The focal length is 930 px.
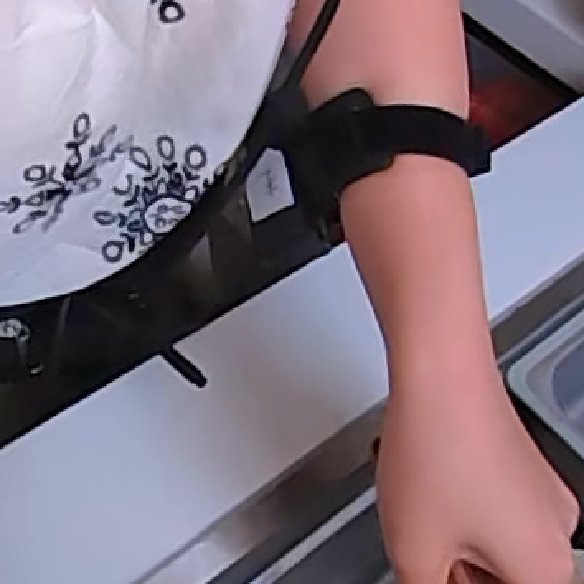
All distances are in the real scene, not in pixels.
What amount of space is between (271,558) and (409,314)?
206 mm

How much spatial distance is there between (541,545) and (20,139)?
0.247 m

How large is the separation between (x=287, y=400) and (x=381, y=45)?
217mm

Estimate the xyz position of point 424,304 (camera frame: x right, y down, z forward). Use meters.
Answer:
(0.050, 0.004, 0.362)

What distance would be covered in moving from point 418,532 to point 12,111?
0.216m

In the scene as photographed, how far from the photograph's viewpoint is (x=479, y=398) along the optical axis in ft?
1.190

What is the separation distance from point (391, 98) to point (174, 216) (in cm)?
12.3

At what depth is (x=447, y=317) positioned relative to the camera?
36.3 cm

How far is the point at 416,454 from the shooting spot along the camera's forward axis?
362 mm

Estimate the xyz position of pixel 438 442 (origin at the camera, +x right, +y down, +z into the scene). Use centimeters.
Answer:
(5.4, 5.5, 36.0)

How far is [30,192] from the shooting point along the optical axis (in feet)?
1.069

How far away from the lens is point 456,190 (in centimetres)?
37.9

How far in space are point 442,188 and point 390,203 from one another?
23 millimetres

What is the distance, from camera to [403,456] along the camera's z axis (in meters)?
0.366

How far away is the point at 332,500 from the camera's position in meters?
0.520

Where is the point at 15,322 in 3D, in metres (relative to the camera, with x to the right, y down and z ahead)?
(-0.146, 0.015, 0.496)

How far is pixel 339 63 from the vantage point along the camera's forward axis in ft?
1.245

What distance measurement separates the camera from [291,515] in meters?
0.514
